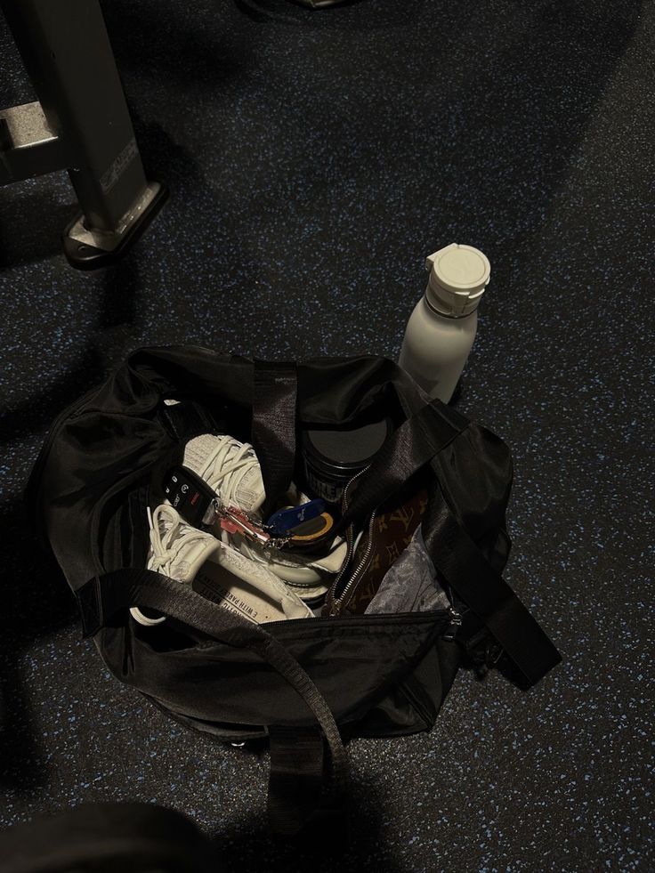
(1) Let me know the depth of the white bottle cap. Use mm. A rough figure will do.
Solution: 884 mm
(2) camera to point <275, 706> distance pls
Use mm. A rough figure will do.
Solution: 828 mm
(3) What depth does the camera see the white sneaker at <215, 573> at (mm)? A rough figure will do.
Solution: 932 mm
(4) What is the depth value of the white water bottle (mm)? A rough figure will do.
Solution: 937 mm
(5) Calculate the distance from the metal base plate at <109, 244> to the white water bottle at <446, 319>. Use mm. A rough figure will do.
Solution: 468 mm
